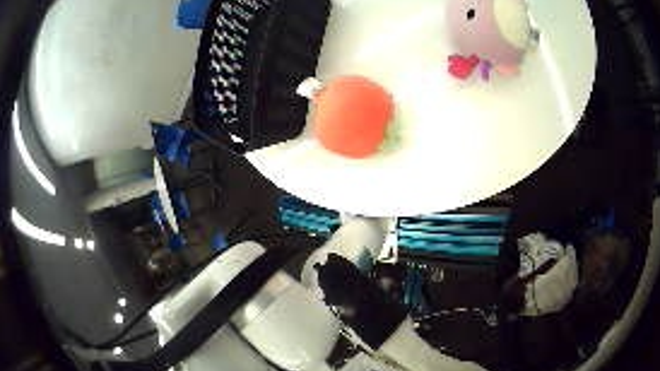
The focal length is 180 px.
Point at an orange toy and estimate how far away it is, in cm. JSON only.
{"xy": [352, 116], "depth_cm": 21.9}
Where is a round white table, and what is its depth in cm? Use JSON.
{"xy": [442, 169], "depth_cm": 26.4}
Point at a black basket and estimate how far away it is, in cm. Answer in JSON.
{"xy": [261, 61], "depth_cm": 21.7}
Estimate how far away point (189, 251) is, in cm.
388.2
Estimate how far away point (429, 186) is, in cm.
27.8
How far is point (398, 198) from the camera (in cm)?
30.8
